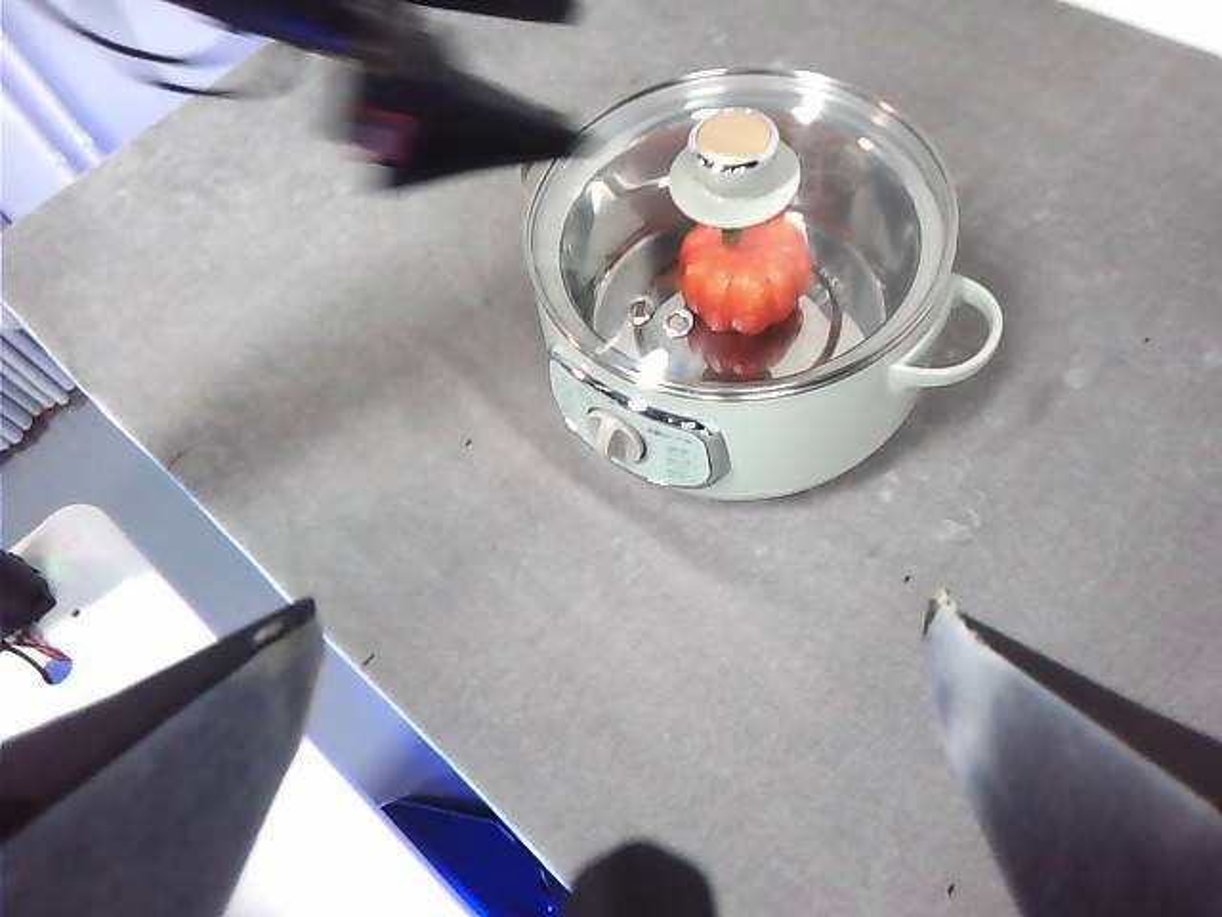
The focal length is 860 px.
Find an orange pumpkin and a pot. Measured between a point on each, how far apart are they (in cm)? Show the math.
Orange pumpkin: pixel (749, 277), depth: about 50.3 cm
Pot: pixel (783, 440), depth: about 46.3 cm
Offset in the image plane: about 9.6 cm
Depth offset = 50.3 - 46.3 = 4.0 cm
Total distance = sqrt(offset in the image plane^2 + depth offset^2) = sqrt(9.6^2 + 4.0^2) = 10.4 cm
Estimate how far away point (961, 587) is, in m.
0.507
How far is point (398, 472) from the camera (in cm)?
58.9
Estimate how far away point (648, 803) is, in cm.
47.0
